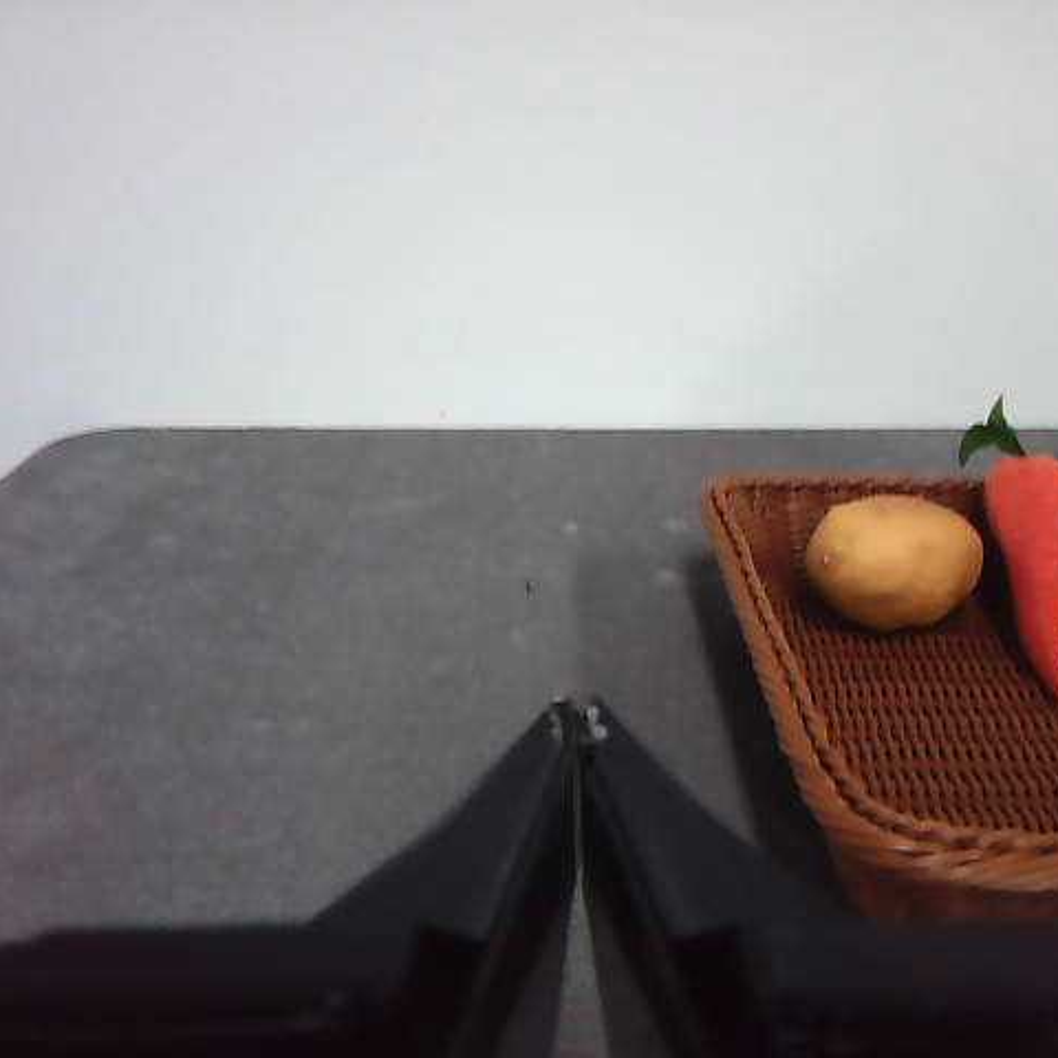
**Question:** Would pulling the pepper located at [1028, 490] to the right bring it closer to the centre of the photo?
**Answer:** no

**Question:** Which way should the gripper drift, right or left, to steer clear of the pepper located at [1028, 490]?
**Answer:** left

